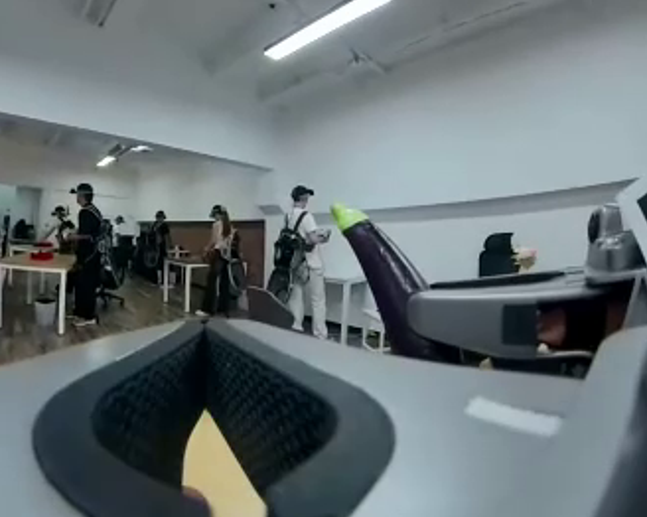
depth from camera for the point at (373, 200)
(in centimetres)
The camera is 343.9 cm from the point at (373, 200).
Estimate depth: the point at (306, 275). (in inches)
Roughly 121.7 in from the viewpoint.
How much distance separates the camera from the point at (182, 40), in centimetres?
Estimated at 243.6 cm.
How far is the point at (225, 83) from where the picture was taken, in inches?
The camera is 125.9 in from the point at (225, 83).
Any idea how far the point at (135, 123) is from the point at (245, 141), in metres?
Just about 1.526 m.
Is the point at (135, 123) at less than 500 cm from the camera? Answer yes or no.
Yes
